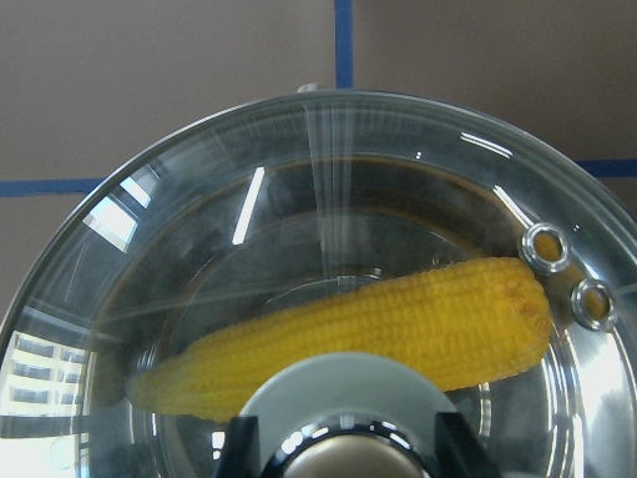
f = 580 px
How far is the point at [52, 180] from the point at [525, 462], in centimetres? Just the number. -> 29.6
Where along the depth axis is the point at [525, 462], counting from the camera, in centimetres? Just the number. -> 25.1
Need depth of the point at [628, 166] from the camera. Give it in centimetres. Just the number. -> 32.5
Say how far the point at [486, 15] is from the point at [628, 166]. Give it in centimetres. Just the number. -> 11.8
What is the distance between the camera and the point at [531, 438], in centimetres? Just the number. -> 25.2
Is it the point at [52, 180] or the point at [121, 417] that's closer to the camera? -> point at [121, 417]
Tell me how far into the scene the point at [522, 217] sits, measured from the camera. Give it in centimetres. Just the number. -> 21.4
